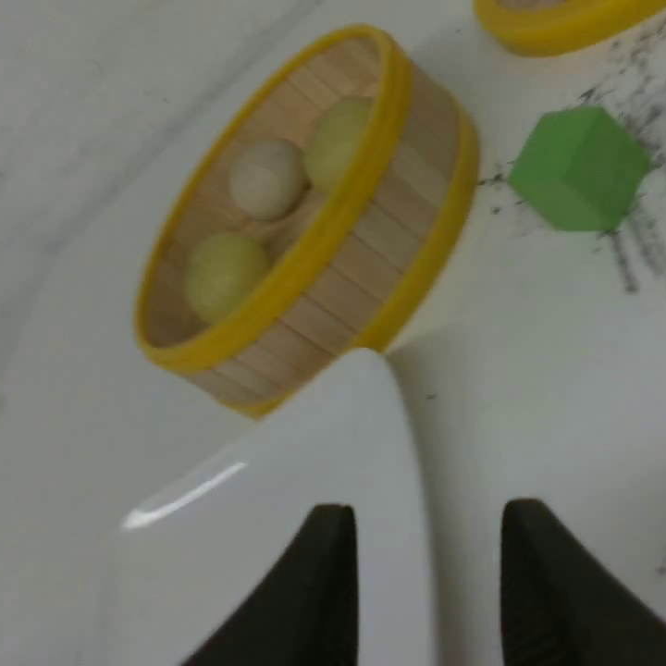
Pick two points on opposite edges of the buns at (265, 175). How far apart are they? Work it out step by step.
Actual size ≈ 4.5 cm
Edge pixels: (257, 144), (278, 219)
Size in pixels = √((278 − 257)² + (219 − 144)²) = 78 px
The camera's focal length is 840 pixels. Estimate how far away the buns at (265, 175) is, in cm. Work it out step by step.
Distance = focal length × actual size ÷ size in pixels = 840 × 4.5 ÷ 78 = 48.5 cm
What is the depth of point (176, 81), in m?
0.92
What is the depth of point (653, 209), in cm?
31.7
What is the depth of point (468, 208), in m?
0.41
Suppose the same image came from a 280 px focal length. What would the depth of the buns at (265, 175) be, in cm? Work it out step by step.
Distance = focal length × actual size ÷ size in pixels = 280 × 4.5 ÷ 78 = 16.2 cm
